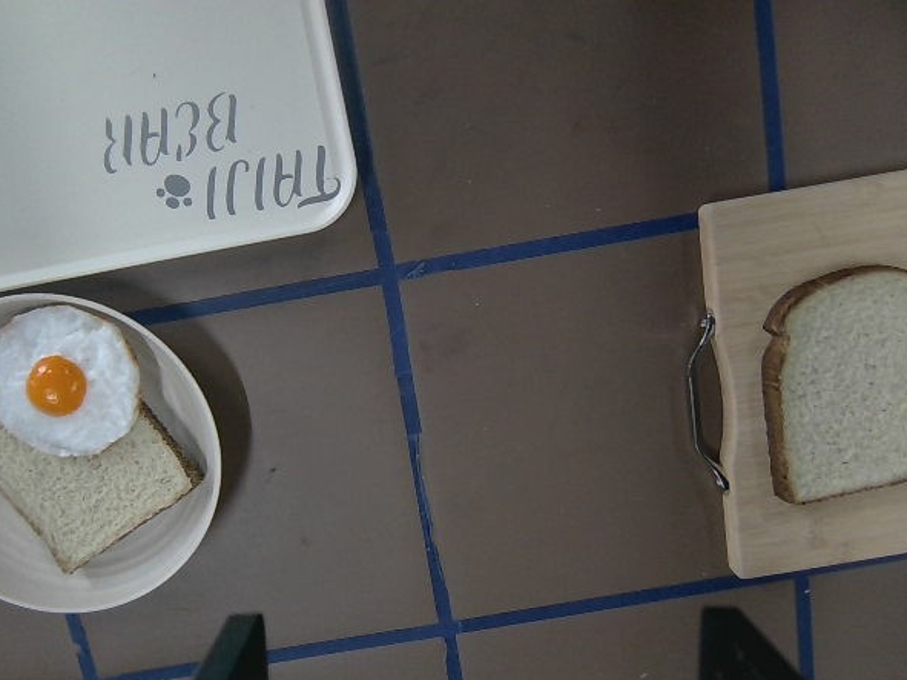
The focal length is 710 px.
Prompt: In the end effector's frame, what's the up/down move from the current aim to the bread at [840, 352]?
(A) up 1.5 inches (B) down 1.5 inches
Response: (A)

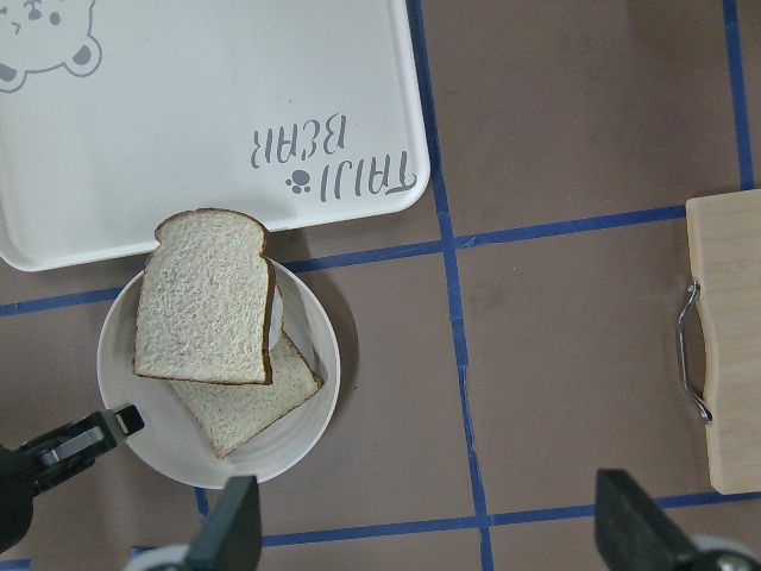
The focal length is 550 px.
Prompt: In the end effector's frame, what's the up/down move from the current aim to the bread at [205, 306]? In inches, please.
Response: up 0.5 inches

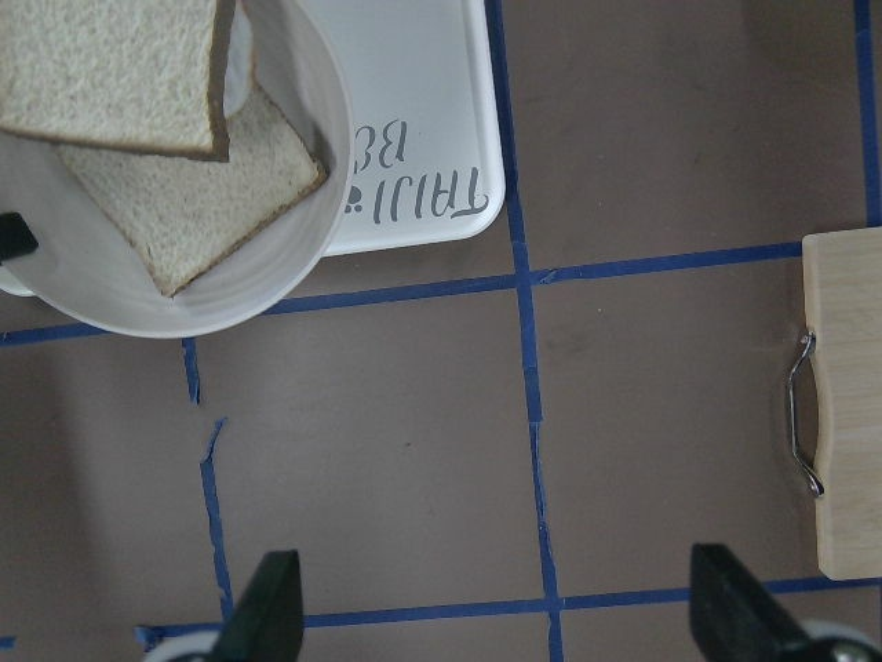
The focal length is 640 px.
Prompt: In the end effector's frame, what's the up/down move from the current aim to the bread at [185, 213]?
(A) up 3.8 inches (B) down 3.8 inches
Response: (A)

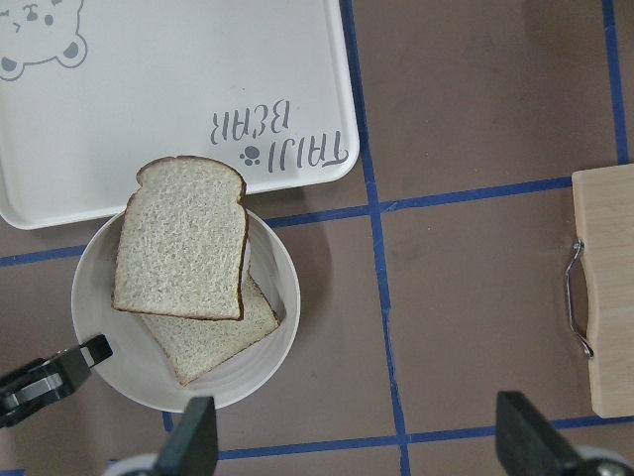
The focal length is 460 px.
Prompt: In the end effector's frame, what's the up/down move from the current aim to the bread at [183, 233]?
(A) up 1.5 inches (B) down 1.5 inches
Response: (A)

